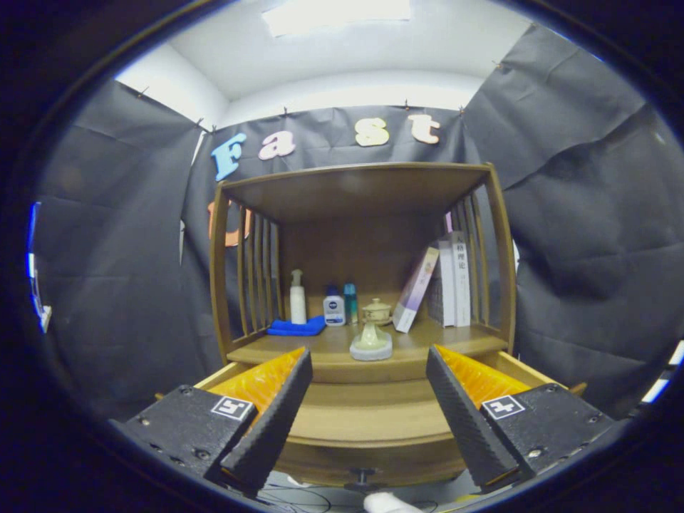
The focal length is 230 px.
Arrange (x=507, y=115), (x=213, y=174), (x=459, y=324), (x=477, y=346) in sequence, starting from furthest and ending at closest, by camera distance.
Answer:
(x=213, y=174) > (x=507, y=115) > (x=459, y=324) > (x=477, y=346)

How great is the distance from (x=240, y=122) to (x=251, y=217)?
1419mm

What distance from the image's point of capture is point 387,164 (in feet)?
1.210

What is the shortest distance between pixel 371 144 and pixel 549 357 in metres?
1.459

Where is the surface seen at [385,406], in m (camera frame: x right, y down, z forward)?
(0.065, 0.306, 0.318)

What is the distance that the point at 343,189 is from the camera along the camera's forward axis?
0.464 metres

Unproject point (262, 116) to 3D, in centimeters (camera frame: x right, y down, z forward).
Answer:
(-63.3, -117.3, 130.2)

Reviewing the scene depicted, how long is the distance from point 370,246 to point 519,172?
30.70 inches

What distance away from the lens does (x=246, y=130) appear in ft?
4.088

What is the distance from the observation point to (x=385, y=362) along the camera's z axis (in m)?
0.335

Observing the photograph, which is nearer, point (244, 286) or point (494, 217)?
point (494, 217)

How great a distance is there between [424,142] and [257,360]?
135.5 cm

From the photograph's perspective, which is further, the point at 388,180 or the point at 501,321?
the point at 388,180

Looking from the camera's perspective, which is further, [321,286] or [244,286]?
[321,286]

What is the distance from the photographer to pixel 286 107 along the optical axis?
4.254 ft

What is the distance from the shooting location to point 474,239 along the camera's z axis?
1.492ft

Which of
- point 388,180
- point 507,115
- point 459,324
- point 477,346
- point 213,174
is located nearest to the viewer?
point 477,346

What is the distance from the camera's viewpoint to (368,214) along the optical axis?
0.648 metres

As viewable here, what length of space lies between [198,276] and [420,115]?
1.711 metres

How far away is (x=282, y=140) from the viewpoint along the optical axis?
1200 mm

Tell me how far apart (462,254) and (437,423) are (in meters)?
0.421

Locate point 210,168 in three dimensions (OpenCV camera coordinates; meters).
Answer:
(-0.865, -0.637, 1.182)

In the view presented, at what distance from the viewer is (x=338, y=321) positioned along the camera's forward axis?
63.8 cm
